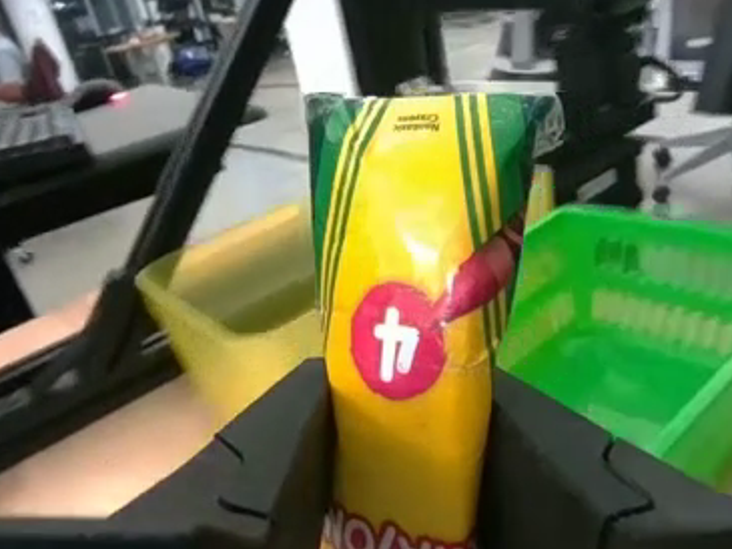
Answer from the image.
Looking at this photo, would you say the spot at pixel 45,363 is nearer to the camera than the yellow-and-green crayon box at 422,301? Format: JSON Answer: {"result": false}
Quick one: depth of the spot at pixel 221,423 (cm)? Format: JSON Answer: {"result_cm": 30.7}
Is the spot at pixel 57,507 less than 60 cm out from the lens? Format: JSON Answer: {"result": true}
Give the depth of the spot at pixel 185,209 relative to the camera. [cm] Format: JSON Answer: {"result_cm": 33.9}
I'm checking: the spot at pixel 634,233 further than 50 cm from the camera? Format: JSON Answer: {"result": false}
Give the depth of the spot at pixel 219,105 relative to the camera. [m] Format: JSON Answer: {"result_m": 0.336}
